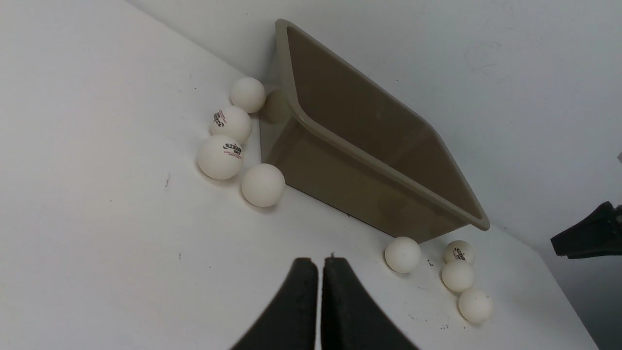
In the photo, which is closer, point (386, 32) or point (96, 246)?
point (96, 246)

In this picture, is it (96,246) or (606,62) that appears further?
(606,62)

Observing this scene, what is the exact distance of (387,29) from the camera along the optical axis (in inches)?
22.67

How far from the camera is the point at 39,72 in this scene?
13.56 inches

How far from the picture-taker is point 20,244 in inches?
9.80

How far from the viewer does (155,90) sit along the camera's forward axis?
432 millimetres

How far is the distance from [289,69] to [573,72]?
460mm

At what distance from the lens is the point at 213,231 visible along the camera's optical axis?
14.05 inches

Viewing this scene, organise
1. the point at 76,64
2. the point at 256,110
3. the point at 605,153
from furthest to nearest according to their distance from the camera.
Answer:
the point at 605,153, the point at 256,110, the point at 76,64

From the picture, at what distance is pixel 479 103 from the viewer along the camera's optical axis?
2.195 ft

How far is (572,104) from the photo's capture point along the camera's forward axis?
68.6 cm

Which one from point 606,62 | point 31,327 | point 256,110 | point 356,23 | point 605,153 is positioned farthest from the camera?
point 605,153

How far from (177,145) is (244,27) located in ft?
0.75

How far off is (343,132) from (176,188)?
338 millimetres

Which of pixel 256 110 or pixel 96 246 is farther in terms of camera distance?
pixel 256 110

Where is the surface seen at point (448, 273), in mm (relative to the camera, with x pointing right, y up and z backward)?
(175, -121, -566)

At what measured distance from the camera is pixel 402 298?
0.49 metres

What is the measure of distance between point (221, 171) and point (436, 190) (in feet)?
1.13

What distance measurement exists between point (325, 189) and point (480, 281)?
0.34 metres

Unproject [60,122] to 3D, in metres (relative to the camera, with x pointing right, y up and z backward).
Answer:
(-0.186, 0.043, -0.326)

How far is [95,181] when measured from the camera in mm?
312

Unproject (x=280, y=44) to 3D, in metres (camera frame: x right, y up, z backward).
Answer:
(-0.034, 0.145, -0.470)

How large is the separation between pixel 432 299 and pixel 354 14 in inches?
14.49
